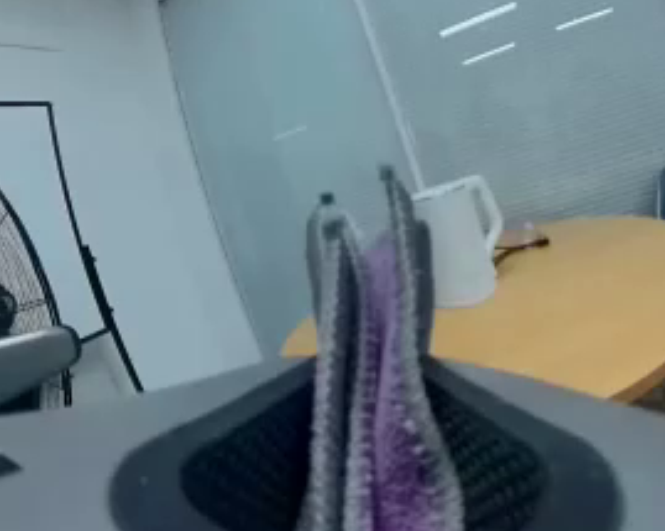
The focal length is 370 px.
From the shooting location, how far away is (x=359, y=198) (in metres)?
1.508

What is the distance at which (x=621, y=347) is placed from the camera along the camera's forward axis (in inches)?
17.72

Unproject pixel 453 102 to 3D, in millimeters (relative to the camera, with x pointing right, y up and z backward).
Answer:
(436, 579, -1206)

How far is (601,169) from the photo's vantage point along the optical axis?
41.21 inches

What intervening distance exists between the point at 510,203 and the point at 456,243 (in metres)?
0.642

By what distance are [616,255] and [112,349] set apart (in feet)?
6.433

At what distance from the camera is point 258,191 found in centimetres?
173.6

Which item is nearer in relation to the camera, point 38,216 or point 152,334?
point 38,216

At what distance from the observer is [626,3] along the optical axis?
2.634 feet

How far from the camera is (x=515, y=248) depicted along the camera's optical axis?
3.242ft

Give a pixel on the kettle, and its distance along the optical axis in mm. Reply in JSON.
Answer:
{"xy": [451, 243], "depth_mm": 750}

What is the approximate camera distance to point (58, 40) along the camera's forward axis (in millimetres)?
1525

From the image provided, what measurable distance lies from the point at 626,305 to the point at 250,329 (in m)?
1.791

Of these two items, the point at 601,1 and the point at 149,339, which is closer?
the point at 601,1

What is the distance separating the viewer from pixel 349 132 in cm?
143.0

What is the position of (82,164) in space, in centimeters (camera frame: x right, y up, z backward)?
(-124.7, 43.7, -165.1)

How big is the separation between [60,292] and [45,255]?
0.167 meters

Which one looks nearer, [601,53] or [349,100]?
[601,53]
